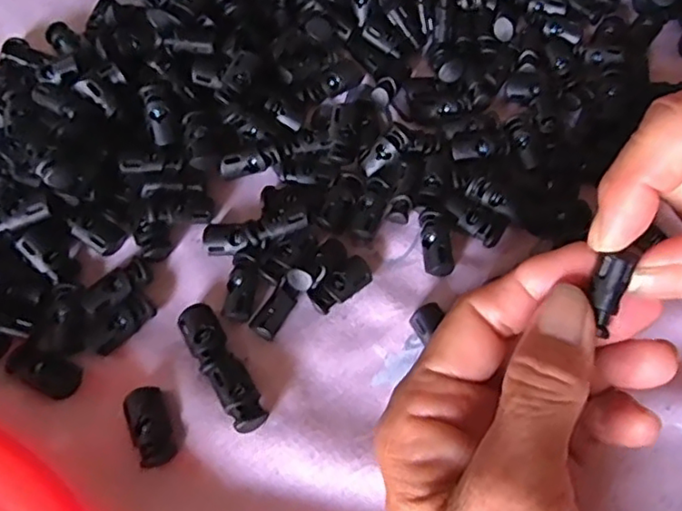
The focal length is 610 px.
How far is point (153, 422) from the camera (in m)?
0.221
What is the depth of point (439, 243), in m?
0.254
